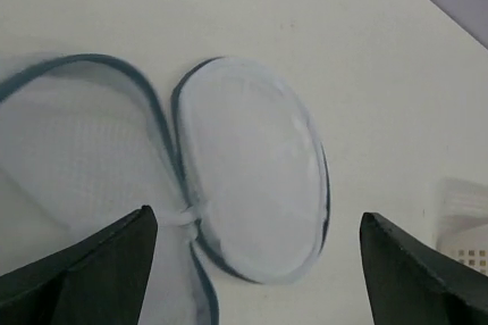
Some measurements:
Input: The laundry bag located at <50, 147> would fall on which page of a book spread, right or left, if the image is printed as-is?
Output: left
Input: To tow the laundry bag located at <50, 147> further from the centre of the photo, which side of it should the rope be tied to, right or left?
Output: left
